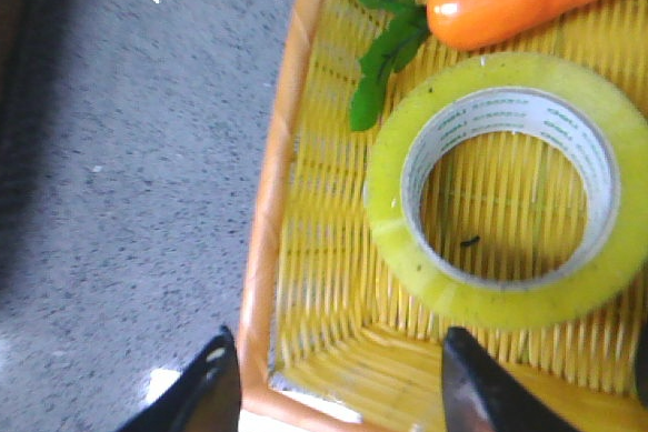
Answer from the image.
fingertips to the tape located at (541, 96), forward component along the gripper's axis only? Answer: 0.127m.
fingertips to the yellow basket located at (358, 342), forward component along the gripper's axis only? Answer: 0.116m.
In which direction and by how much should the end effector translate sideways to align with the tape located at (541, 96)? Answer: 0.086m right.
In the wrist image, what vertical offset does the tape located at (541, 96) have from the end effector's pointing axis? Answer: 0.041m up.
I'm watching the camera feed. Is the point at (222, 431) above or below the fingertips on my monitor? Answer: Below.
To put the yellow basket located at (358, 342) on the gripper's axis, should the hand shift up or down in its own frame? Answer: Down.
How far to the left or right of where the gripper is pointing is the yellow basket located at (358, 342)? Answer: 0.013m right.
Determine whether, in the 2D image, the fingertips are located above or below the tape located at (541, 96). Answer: Below.
